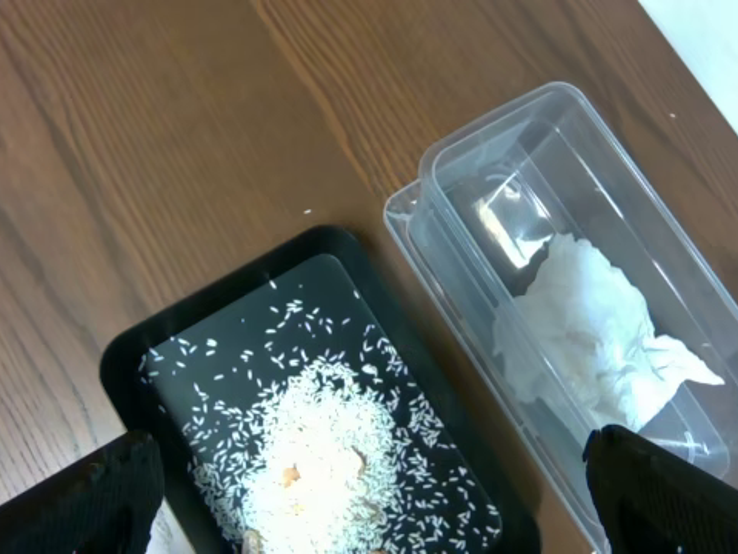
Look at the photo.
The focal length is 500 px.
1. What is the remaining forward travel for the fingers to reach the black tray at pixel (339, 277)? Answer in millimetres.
Approximately 279 mm
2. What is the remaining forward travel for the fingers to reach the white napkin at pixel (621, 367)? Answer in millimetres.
Approximately 234 mm
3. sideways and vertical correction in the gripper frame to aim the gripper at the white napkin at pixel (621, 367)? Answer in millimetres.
188 mm to the right, 151 mm down
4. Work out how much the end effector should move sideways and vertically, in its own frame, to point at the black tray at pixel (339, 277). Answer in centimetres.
2.5 cm to the left, 9.9 cm down
